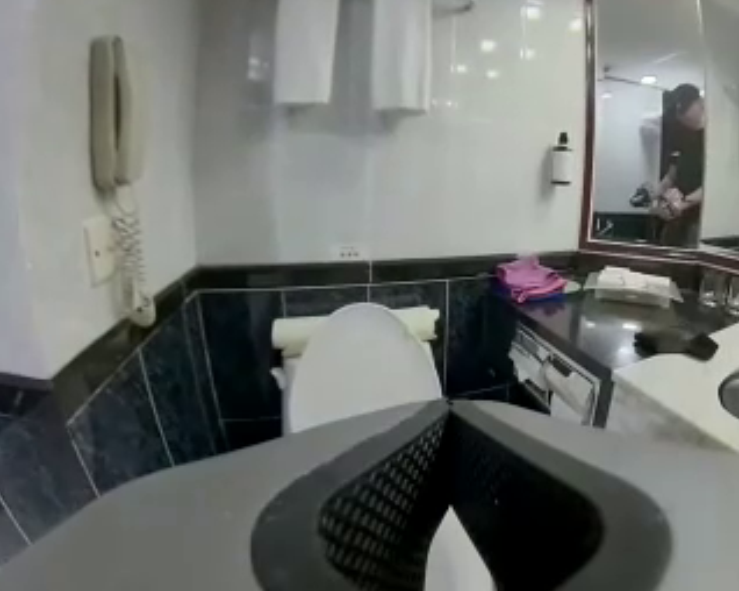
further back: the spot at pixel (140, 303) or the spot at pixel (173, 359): The spot at pixel (173, 359).
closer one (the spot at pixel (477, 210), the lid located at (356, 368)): The lid located at (356, 368).
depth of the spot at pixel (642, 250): 902 mm.
